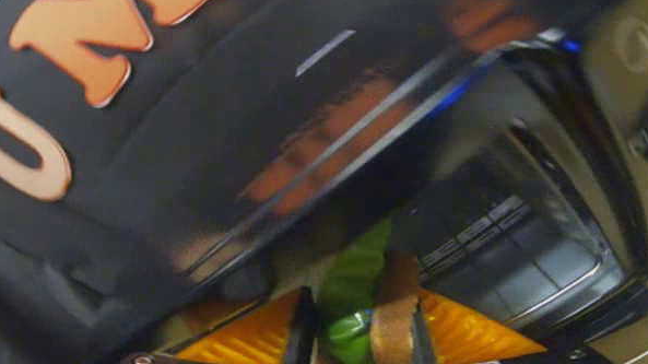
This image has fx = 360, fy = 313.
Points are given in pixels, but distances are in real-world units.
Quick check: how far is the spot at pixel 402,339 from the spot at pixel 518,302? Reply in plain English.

The real-world distance between the spot at pixel 402,339 and the spot at pixel 518,302 is approximately 4.2 inches.

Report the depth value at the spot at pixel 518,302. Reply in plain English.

Looking through the camera, the spot at pixel 518,302 is about 6.8 inches away.

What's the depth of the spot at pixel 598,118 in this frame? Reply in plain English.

The estimated depth of the spot at pixel 598,118 from the camera is 3.3 inches.

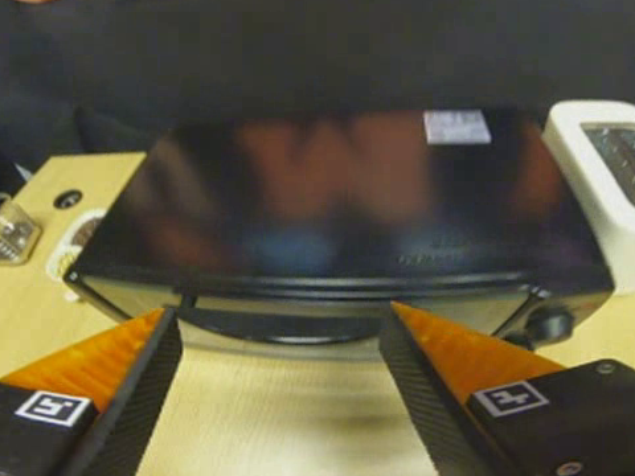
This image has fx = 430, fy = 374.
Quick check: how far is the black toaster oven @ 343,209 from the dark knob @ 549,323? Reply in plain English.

The real-world distance between the black toaster oven @ 343,209 and the dark knob @ 549,323 is approximately 7.4 inches.

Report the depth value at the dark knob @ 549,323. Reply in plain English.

Looking through the camera, the dark knob @ 549,323 is about 10.7 inches away.

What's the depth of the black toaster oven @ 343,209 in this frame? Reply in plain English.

The estimated depth of the black toaster oven @ 343,209 from the camera is 13.5 inches.

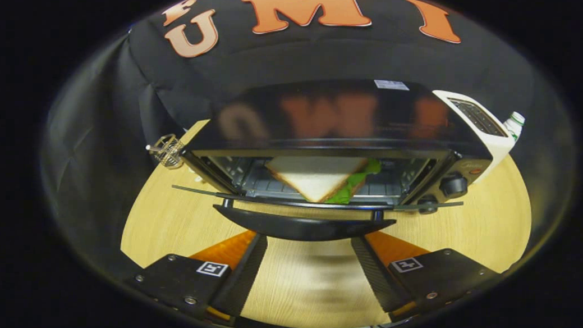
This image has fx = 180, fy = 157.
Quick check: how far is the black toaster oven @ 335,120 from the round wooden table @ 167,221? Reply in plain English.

The real-world distance between the black toaster oven @ 335,120 and the round wooden table @ 167,221 is approximately 20.1 inches.

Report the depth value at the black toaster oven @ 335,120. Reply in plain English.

Looking through the camera, the black toaster oven @ 335,120 is about 8.4 inches away.

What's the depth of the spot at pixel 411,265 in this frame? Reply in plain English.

The estimated depth of the spot at pixel 411,265 from the camera is 2.5 inches.

